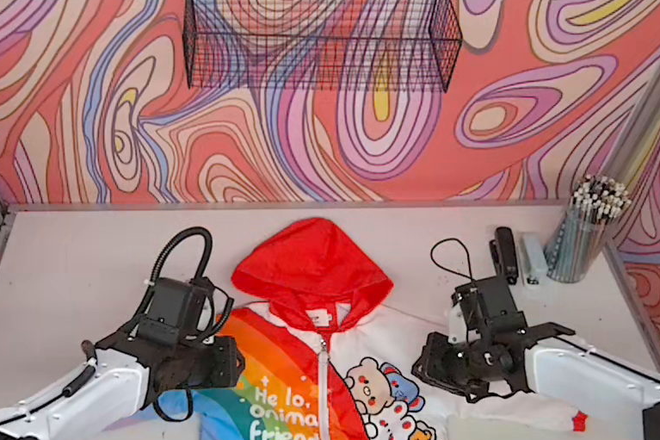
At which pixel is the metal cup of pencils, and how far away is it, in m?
(574, 244), 1.046 m
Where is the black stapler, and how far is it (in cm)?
(505, 257), 110.1 cm
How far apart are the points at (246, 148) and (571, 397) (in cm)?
73.6
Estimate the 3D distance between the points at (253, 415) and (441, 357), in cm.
27.9
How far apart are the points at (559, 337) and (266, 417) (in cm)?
42.5
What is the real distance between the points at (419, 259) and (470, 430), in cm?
33.0
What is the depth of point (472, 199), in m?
1.257
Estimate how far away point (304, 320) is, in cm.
102.6
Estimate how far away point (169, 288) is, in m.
0.724
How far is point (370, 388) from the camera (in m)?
0.969
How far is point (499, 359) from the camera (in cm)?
69.5
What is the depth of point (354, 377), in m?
0.978
